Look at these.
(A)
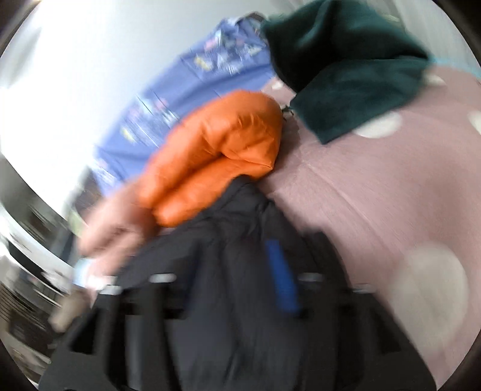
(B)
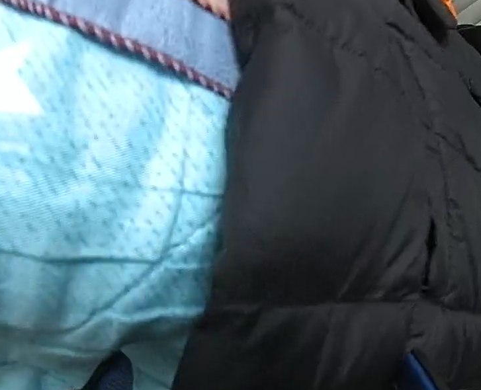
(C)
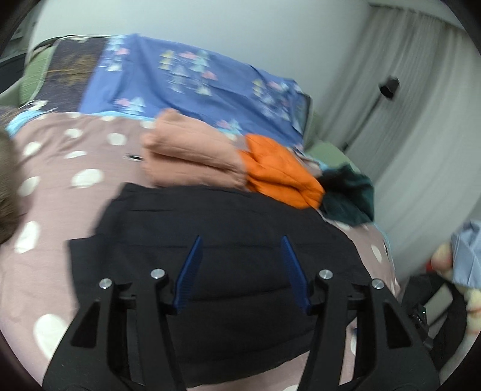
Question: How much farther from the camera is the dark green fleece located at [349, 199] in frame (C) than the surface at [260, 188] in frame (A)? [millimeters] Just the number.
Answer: 342

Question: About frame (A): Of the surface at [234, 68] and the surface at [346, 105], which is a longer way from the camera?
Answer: surface at [234, 68]

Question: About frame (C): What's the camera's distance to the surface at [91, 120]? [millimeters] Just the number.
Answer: 523

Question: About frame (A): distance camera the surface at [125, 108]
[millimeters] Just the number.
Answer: 878

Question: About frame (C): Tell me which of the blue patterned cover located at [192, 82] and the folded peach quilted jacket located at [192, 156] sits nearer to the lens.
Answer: folded peach quilted jacket

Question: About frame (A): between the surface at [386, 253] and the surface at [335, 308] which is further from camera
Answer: surface at [386, 253]

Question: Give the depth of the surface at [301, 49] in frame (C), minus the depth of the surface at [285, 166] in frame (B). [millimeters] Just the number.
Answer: 985

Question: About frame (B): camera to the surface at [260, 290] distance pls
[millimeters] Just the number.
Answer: 90

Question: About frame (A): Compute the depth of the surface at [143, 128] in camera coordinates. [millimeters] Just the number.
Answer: 897

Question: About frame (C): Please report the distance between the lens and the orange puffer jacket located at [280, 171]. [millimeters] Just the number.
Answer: 433

